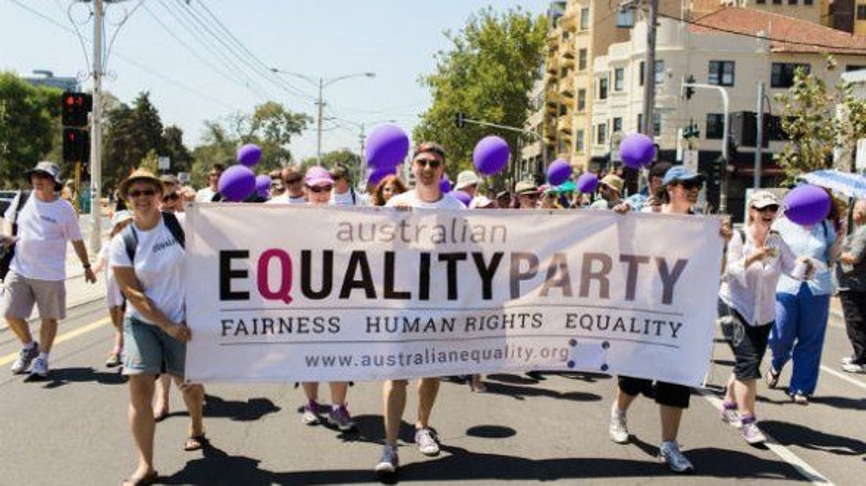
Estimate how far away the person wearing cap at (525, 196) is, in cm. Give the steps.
Edge pixels: (527, 180), (527, 209)
True span ≈ 29.6 cm
Apparent span = 209 - 180 = 29 px
Focal length ≈ 840 px
Depth = focal length × true span / apparent span = 840 × 29.6 / 29 = 857.4 cm
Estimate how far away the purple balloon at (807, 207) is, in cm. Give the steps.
Edge pixels: (782, 205), (831, 204)
True span ≈ 34.0 cm
Apparent span = √((831 - 782)² + (205 - 204)²) = 49 px
Depth = focal length × true span / apparent span = 840 × 34.0 / 49 = 582.9 cm
